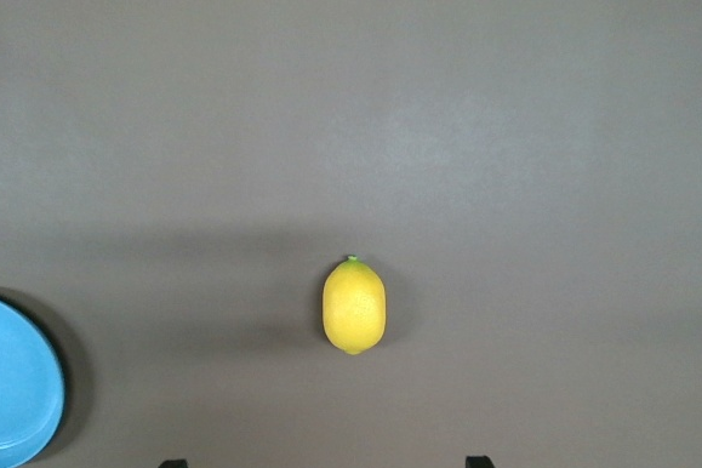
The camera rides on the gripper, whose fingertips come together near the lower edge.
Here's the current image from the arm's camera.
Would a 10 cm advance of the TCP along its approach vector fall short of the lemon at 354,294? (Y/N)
Y
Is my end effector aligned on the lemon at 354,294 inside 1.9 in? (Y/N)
Y
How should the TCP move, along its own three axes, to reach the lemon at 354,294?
right 0.9 cm, up 2.9 cm, forward 26.2 cm
